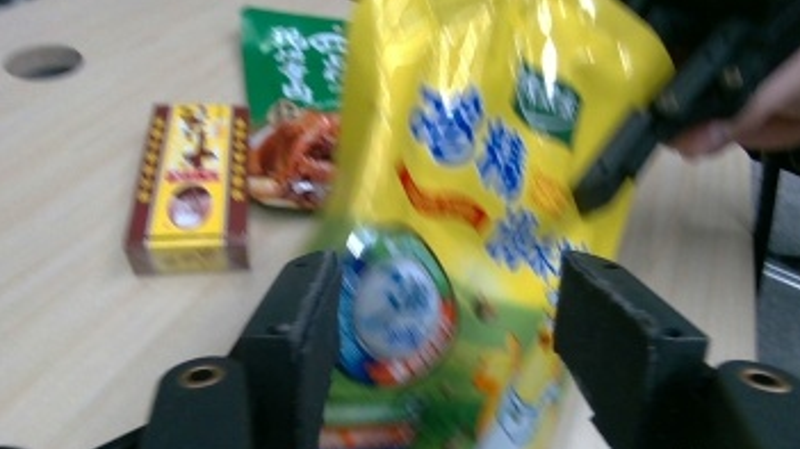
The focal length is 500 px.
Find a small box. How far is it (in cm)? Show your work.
Position in the image: (185, 238)
Edges: (135, 188), (245, 188)
Size in pixels = 245 - 135 = 110 px
True size: about 5.7 cm
Distance from the camera = focal length * true size / size in pixels = 500 * 5.7 / 110 = 25.9 cm
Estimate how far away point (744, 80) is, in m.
0.18
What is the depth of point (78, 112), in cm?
33.3
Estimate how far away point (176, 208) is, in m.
0.26
